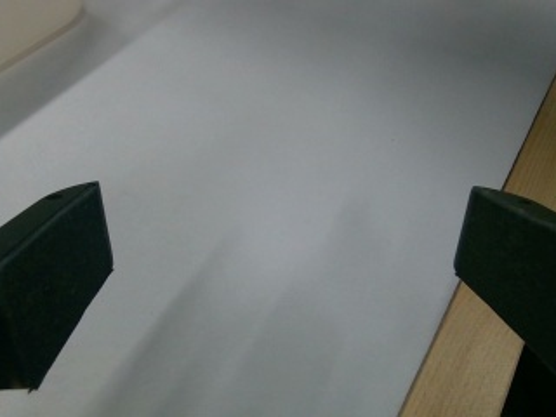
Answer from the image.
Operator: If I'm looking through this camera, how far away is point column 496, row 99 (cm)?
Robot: 19.5 centimeters.
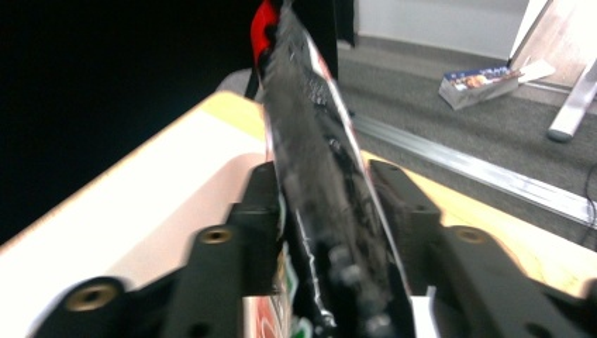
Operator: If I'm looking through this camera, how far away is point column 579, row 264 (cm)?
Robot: 22.7 centimeters.
